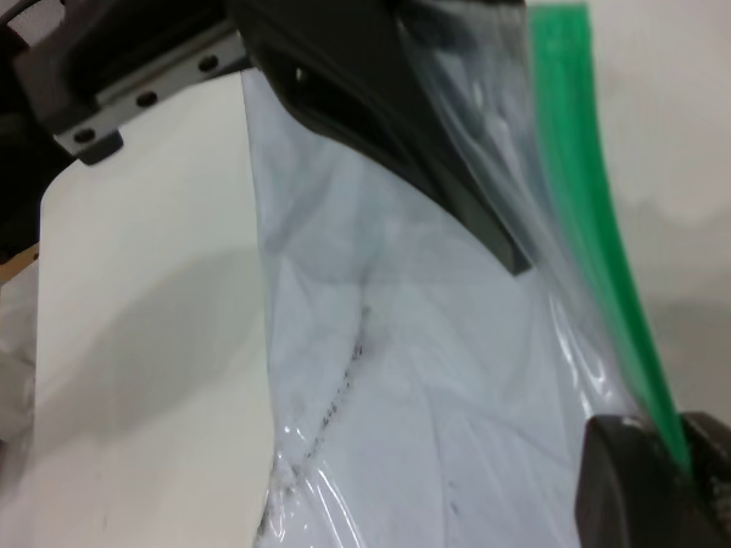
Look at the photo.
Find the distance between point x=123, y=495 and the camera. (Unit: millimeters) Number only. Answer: 392
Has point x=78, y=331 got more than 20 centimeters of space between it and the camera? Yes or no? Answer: Yes
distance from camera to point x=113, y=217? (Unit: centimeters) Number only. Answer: 53
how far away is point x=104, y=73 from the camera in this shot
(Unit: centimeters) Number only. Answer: 18
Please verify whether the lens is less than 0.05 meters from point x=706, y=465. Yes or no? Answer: No
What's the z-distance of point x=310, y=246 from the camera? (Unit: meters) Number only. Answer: 0.39
